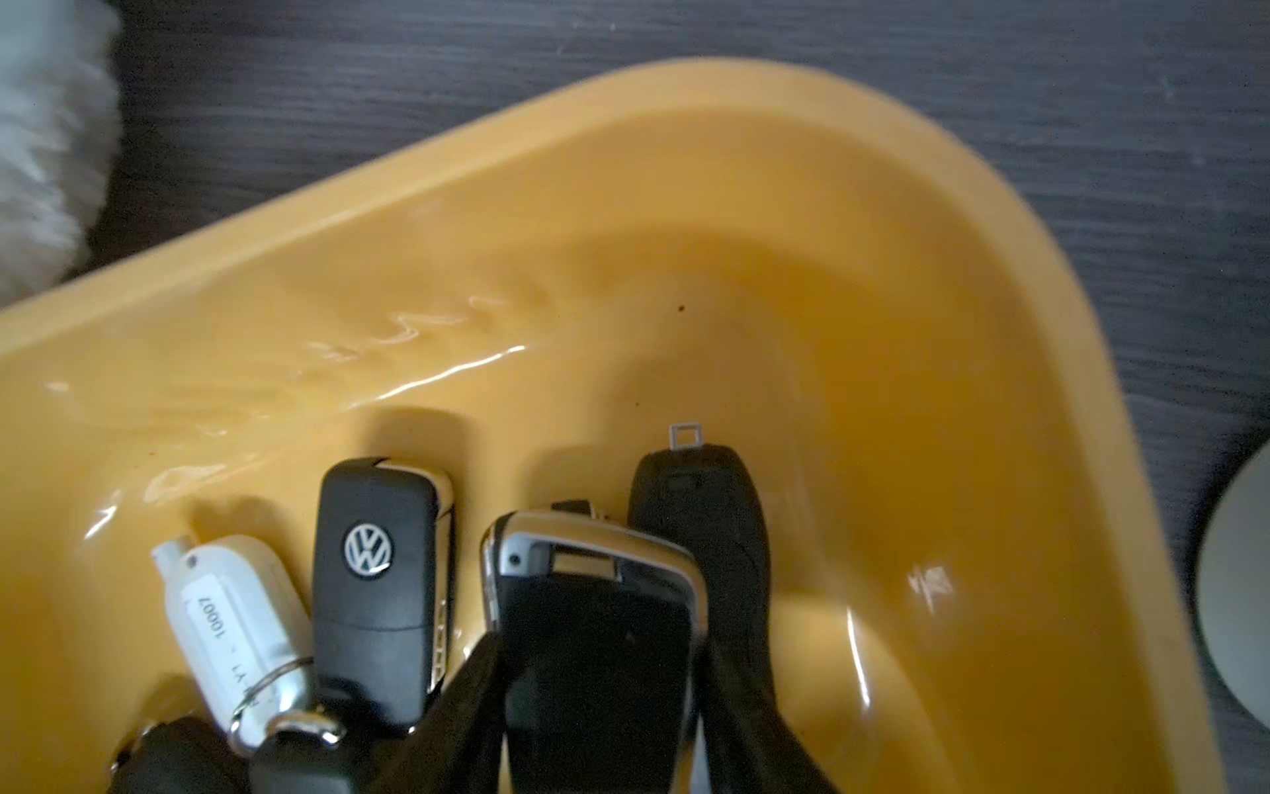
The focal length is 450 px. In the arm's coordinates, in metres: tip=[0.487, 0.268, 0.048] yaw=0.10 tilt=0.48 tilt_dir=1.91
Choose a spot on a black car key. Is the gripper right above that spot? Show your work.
Black car key: at (591, 618)
Spot straight below the gripper: (620, 652)
Error right in the picture ≈ -0.003 m
Error up in the picture ≈ 0.015 m
Picture right, in the arm's axes = (cos(yaw), sin(yaw)) = (cos(0.10), sin(0.10)) = (0.995, 0.100)
Picture up, in the arm's axes = (-sin(yaw), cos(yaw)) = (-0.100, 0.995)
Move = error right · picture right + error up · picture up = -0.003 · (0.995, 0.100) + 0.015 · (-0.100, 0.995) = (-0.004, 0.015) m
Goal = tip + move = (0.487, 0.268) + (-0.004, 0.015) = (0.483, 0.283) m
Distance to move = √((-0.004)² + 0.015²) = 0.016 m
Lined up (within 0.02 m)? 0.016 < 0.02, so yes
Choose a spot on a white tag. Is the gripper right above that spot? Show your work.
White tag: at (227, 618)
Spot straight below the gripper: (620, 652)
Error right in the picture ≈ -0.108 m
Error up in the picture ≈ -0.004 m
Picture right, in the arm's axes = (cos(yaw), sin(yaw)) = (cos(0.10), sin(0.10)) = (0.995, 0.100)
Picture up, in the arm's axes = (-sin(yaw), cos(yaw)) = (-0.100, 0.995)
Move = error right · picture right + error up · picture up = -0.108 · (0.995, 0.100) + (-0.004) · (-0.100, 0.995) = (-0.107, -0.015) m
Goal = tip + move = (0.487, 0.268) + (-0.107, -0.015) = (0.380, 0.253) m
Distance to move = √((-0.107)² + (-0.015)²) = 0.108 m
Lined up (within 0.02 m)? 0.108 ≥ 0.02, so no
